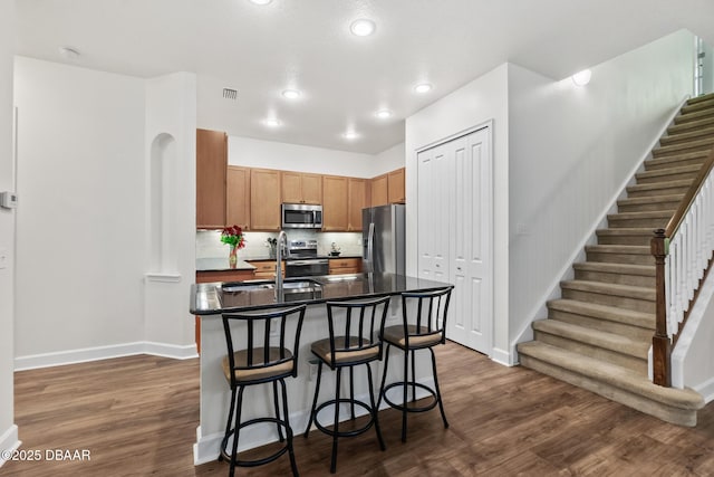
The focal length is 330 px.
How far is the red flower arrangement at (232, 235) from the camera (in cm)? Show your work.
Endpoints: (220, 239), (245, 239)
Physical size ≈ 30.9 cm
Size in the image = 245 − 220 = 25 px
Depth = focal length × physical size ÷ size in the image = 330 × 30.9 ÷ 25 = 407.9 cm
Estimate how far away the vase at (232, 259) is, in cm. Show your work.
Endpoints: (233, 246), (232, 268)
Physical size ≈ 27.0 cm
Size in the image = √((233 − 232)² + (268 − 246)²) = 22 px
Depth = focal length × physical size ÷ size in the image = 330 × 27.0 ÷ 22 = 405.0 cm
